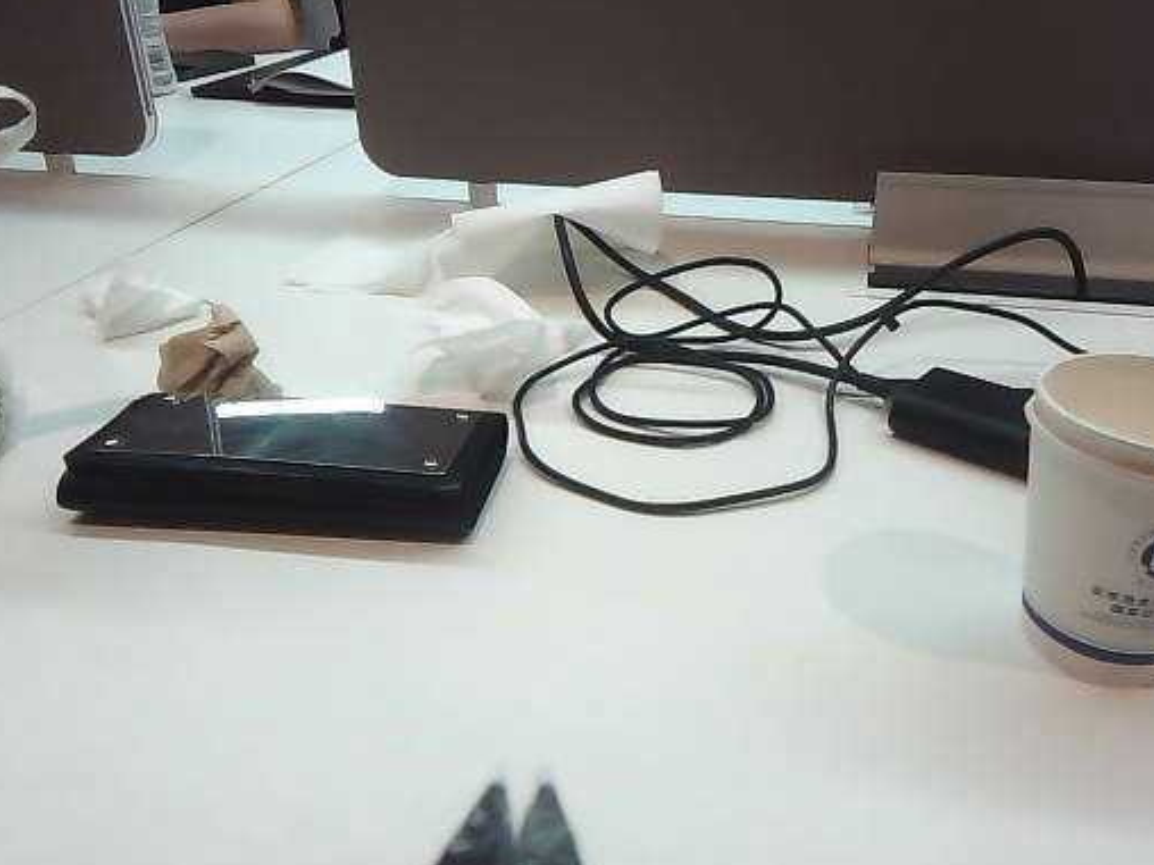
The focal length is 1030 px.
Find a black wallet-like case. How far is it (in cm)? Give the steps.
Pixel: (289, 464)
Opposite edges: (66, 455), (497, 478)
Size in pixels = √((497 - 66)² + (478 - 455)²) = 432 px
Real size ≈ 18.0 cm
Depth = focal length × real size / size in pixels = 1030 × 18.0 / 432 = 42.9 cm
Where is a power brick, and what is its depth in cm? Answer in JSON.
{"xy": [966, 416], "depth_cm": 48.2}
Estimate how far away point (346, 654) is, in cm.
36.4
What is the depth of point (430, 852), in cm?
29.0
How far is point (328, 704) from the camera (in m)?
0.34
